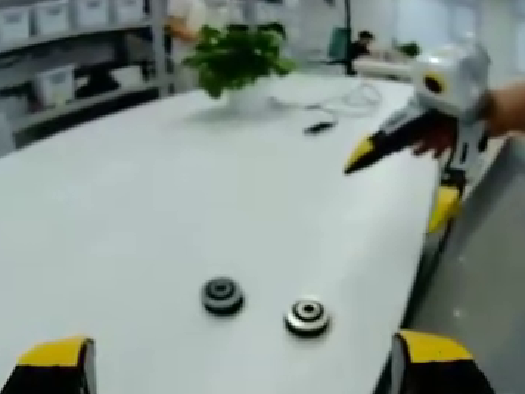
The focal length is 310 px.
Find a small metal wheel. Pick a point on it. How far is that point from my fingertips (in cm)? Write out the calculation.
Where the fingertips would meet: at (246, 341), depth: about 11.6 cm
Small metal wheel: at (223, 297), depth: about 29.7 cm
Forward = object depth - fingertip depth = 29.7 - 11.6 = 18.1 cm
Right of the fingertips: about -1.8 cm
Down from the fingertips: about 4.2 cm
Total distance = sqrt(forward^2 + right^2 + down^2) = sqrt(18.1^2 + (-1.8)^2 + 4.2^2) = 18.7 cm
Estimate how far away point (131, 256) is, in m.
0.390
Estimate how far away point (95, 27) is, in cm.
188.0
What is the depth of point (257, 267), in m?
0.360
